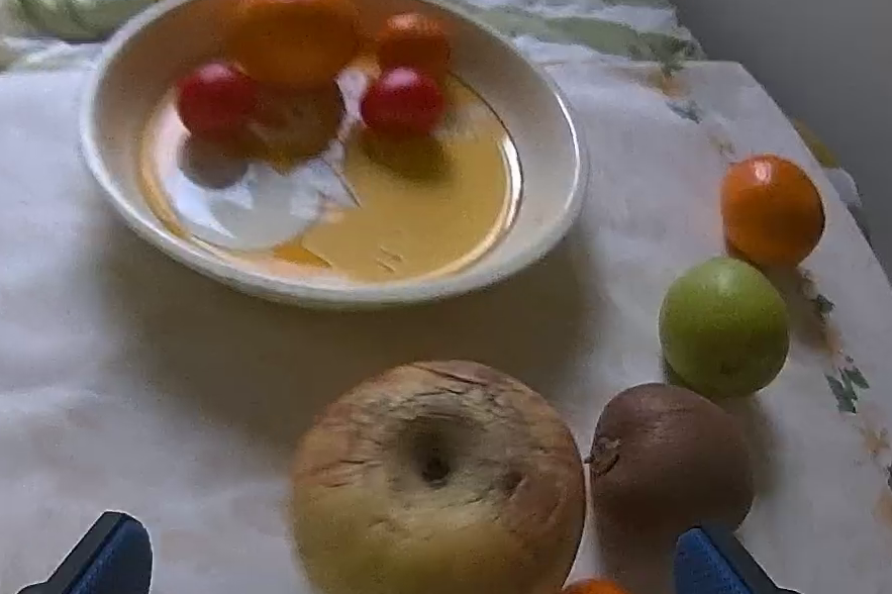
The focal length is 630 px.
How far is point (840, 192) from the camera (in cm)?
53.1
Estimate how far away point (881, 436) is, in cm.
24.8
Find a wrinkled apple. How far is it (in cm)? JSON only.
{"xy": [438, 501], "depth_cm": 12.6}
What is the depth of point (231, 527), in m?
0.167
